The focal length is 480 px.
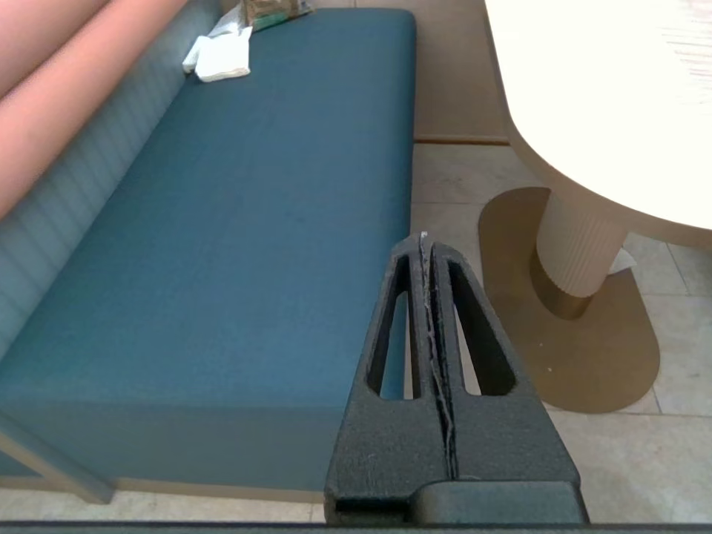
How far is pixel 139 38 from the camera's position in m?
0.86

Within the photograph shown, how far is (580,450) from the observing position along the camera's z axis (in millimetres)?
903

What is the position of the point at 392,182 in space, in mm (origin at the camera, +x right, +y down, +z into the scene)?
(63, -145, 823)

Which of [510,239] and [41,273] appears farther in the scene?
[510,239]

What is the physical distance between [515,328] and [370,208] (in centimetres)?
49.1

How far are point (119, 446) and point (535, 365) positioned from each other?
0.78 metres

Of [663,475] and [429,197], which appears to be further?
[429,197]

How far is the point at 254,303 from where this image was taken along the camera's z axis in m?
0.67

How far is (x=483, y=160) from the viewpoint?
5.043 ft

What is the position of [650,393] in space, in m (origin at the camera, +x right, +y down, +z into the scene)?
(0.612, 0.263, 0.965)

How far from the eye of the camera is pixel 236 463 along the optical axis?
2.422 ft

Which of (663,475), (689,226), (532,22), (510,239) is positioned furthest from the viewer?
(510,239)

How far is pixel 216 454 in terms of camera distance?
2.351 feet

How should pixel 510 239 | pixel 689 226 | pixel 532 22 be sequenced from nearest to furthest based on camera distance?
pixel 689 226 → pixel 532 22 → pixel 510 239

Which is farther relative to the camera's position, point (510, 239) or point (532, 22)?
point (510, 239)

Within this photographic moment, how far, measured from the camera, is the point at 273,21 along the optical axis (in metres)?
1.28

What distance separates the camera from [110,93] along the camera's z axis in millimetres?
803

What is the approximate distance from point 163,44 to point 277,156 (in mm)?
400

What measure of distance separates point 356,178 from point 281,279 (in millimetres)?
244

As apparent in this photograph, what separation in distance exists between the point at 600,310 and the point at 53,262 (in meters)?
1.07

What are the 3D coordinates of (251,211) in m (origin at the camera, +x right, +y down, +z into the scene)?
(-0.171, -0.092, 0.800)

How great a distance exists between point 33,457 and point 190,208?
446mm

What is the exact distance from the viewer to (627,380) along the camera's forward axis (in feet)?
3.14
